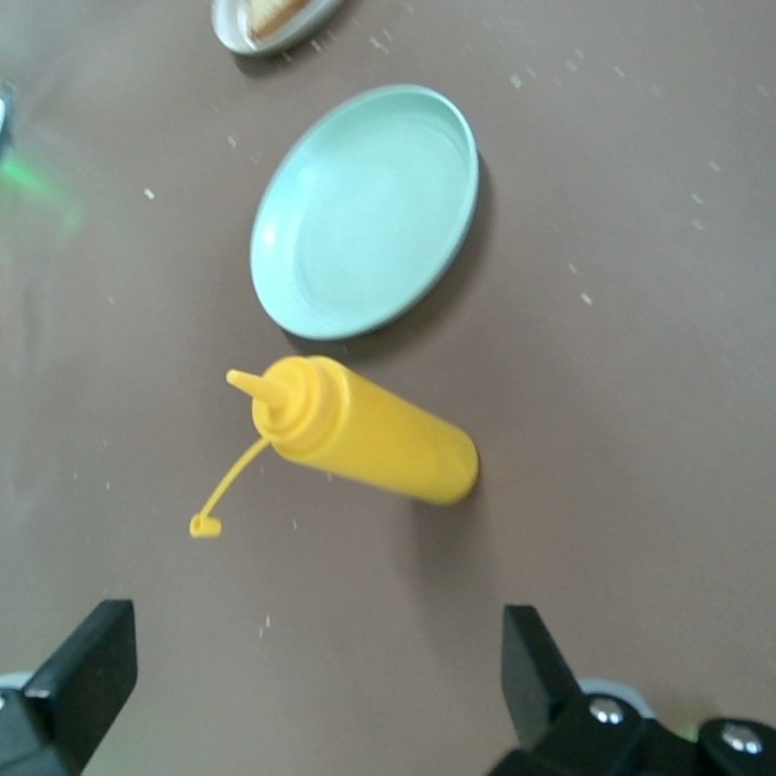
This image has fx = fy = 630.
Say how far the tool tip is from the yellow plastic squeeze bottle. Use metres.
0.099

